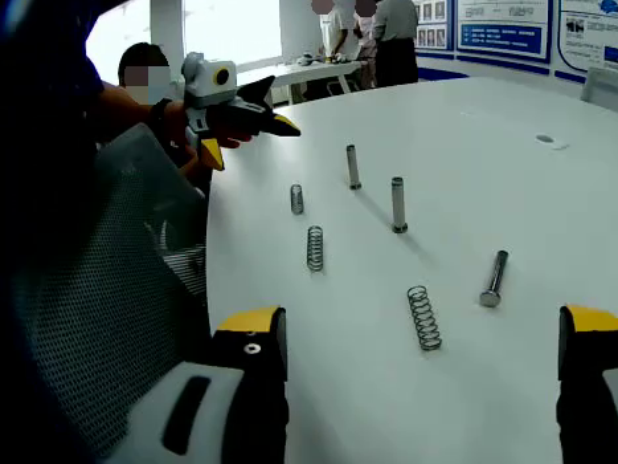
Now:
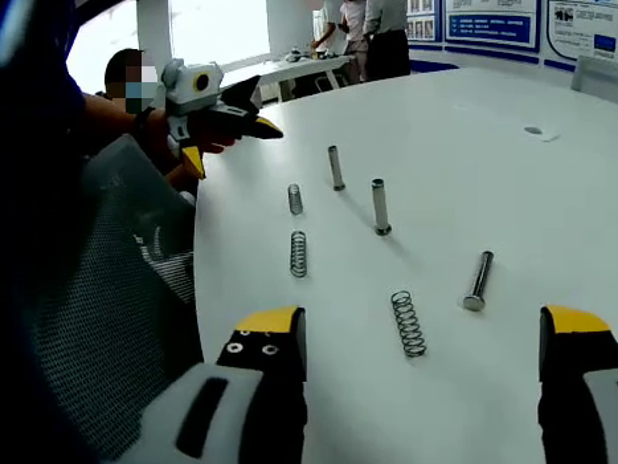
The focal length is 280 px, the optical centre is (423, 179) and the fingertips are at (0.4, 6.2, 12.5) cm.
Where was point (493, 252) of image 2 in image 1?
[508, 252]
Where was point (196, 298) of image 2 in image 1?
[207, 292]
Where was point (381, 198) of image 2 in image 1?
[400, 196]
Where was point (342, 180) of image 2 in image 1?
[358, 180]
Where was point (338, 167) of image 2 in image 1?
[355, 166]
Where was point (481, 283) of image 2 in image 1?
[496, 280]
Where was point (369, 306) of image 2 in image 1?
[384, 302]
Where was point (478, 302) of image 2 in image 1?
[494, 298]
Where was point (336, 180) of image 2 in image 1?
[353, 180]
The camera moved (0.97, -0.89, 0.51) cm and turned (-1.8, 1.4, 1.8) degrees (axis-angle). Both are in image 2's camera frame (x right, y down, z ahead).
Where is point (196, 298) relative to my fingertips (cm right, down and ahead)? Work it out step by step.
Same point in image 1: (207, 292)
Lens distortion: too large to triangulate
Estimated depth ≈ 18.5 cm
Right of the camera ≈ -21.9 cm
Down from the camera ≈ 11.5 cm
Offset = (right, down, depth) - fingertips = (-21.9, 11.5, 18.5) - (0.4, 6.2, 12.5) = (-22.3, 5.3, 6.0) cm
If I closed now, would that point be between the fingertips? no
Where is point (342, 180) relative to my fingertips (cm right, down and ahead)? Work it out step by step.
Same point in image 1: (358, 180)
Lens distortion: small
With the camera's turn undone = (358, 180) rotated by (1.8, -1.4, -1.8) degrees = (351, 173)
Disparity in x = 351 - 342 = 9 px, too small to triangulate
Estimated depth ≈ 34.9 cm
Right of the camera ≈ -10.4 cm
Down from the camera ≈ 0.2 cm
Offset = (right, down, depth) - fingertips = (-10.4, 0.2, 34.9) - (0.4, 6.2, 12.5) = (-10.8, -6.0, 22.4) cm
If I closed now, would that point be between the fingertips? no
